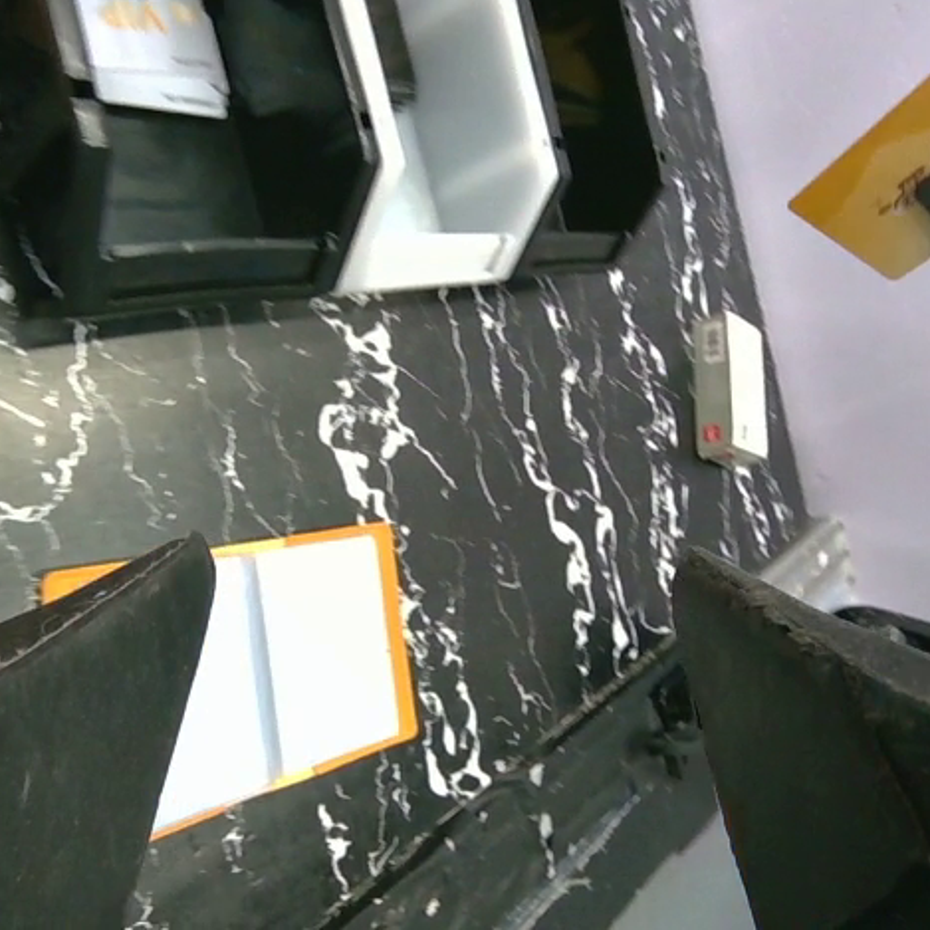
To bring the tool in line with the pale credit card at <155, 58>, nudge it left.
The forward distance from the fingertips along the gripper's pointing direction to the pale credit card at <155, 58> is 9.9in.
